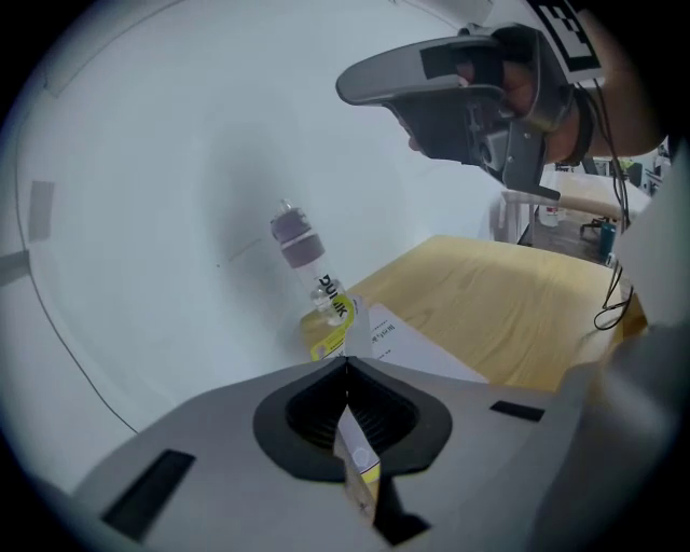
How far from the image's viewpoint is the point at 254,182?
0.34 metres

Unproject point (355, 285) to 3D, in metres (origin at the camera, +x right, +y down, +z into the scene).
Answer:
(0.036, 0.025, 0.530)

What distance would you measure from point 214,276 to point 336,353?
36.6 cm

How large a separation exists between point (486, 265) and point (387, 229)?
1.029ft

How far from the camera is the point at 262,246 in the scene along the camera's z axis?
39.4cm

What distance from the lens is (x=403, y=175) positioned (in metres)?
0.48

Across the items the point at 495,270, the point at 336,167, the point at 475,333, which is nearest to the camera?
the point at 475,333

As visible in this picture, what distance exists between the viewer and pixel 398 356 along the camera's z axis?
0.827 feet

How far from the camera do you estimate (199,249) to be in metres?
0.33

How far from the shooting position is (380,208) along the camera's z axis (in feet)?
1.59

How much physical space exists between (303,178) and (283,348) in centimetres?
51.2

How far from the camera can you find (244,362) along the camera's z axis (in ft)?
1.46

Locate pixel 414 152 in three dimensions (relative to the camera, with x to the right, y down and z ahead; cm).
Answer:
(25.3, -45.1, 47.3)

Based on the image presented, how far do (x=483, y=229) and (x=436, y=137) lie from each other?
3.236 ft

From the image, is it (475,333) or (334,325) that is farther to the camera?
(334,325)

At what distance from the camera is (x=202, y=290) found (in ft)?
1.17

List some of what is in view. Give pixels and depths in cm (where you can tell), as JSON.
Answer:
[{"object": "white page", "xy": [415, 347], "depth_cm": 25.0}, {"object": "clear bottle", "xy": [306, 268]}]

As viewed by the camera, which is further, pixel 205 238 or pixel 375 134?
pixel 375 134
